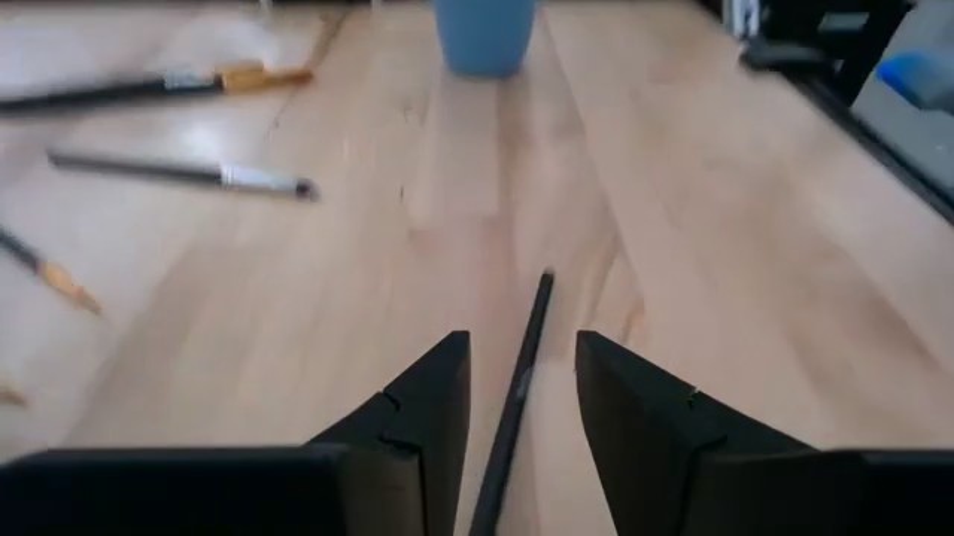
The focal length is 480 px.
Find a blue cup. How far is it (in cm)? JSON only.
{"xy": [485, 27], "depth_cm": 30.3}
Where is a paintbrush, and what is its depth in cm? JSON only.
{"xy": [51, 273], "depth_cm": 19.2}
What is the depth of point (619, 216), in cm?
21.9
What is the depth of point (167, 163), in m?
0.253
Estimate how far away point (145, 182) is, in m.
0.240
